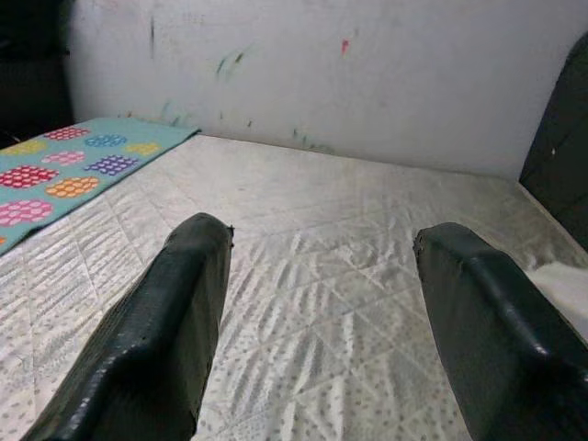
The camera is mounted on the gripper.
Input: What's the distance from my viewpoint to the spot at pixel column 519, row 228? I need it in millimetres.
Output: It's roughly 1013 mm from the lens.
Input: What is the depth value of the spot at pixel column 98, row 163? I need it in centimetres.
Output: About 113.6 cm.
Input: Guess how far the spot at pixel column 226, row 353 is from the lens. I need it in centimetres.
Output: Maybe 56.3 cm.
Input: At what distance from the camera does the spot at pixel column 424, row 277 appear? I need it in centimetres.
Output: 10.2 cm or so.
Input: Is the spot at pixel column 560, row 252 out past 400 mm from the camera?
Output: Yep.
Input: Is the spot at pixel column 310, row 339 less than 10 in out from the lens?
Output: Nope.
